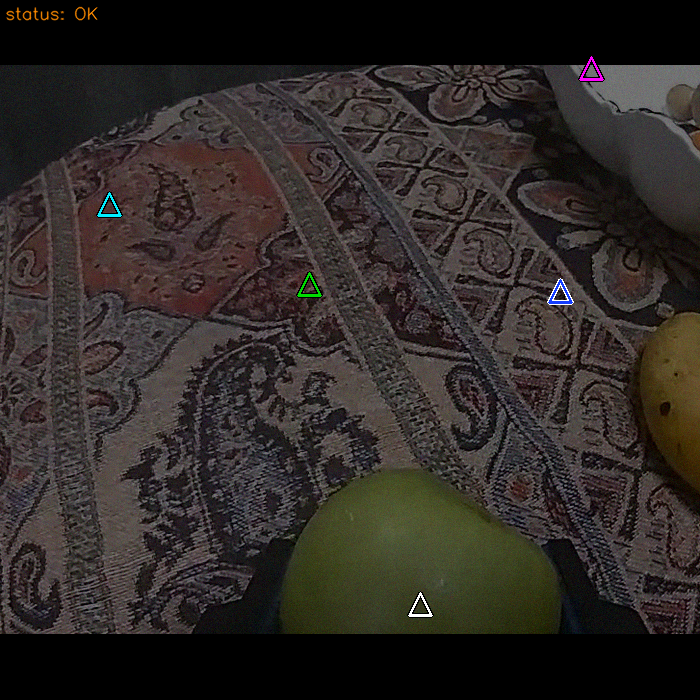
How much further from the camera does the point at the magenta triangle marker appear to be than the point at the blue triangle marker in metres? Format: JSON {"result_m": 0.068}
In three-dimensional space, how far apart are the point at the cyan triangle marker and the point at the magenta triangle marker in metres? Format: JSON {"result_m": 0.256}
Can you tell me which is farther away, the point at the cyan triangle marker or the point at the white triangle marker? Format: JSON {"result": "point at the cyan triangle marker"}
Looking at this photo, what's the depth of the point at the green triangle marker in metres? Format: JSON {"result_m": 0.215}
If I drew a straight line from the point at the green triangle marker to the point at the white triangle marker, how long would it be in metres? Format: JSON {"result_m": 0.151}
